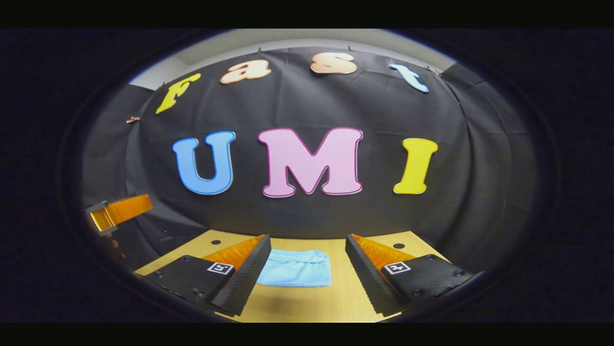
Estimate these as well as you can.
I want to know how far the point at <351, 244> is from the point at <256, 176>. Report lengths in mm. A rough figure will do. Answer: 481
Distance of the point at <290, 182> from the lens? Report lengths in mm. A rough figure will do. Answer: 534
Quick sanity check: the point at <207, 136> more than 200 millimeters out from the camera? Answer yes or no. Answer: Yes.
How far into the scene is the point at <247, 175>, counting from the camera? Report lengths in mm. A rough figure will do. Answer: 529
